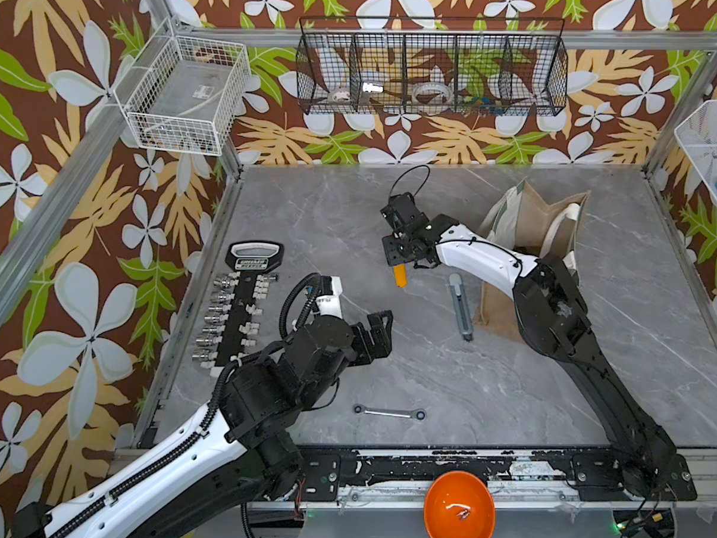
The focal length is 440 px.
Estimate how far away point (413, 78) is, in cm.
101.0
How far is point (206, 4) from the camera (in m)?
0.906
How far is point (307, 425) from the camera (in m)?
0.812
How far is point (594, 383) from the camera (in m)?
0.646
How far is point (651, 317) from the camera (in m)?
0.954
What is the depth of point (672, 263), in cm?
105.0
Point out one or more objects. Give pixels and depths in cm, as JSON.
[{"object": "white wire basket", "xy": [181, 93], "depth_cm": 86.1}, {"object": "black base rail", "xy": [362, 473], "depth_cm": 76.1}, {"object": "black wire basket", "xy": [465, 67], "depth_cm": 98.2}, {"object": "small silver wrench", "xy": [417, 414], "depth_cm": 82.1}, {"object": "black socket set rail", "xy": [229, 319], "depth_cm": 93.0}, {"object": "orange bowl", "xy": [459, 508], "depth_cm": 72.0}]
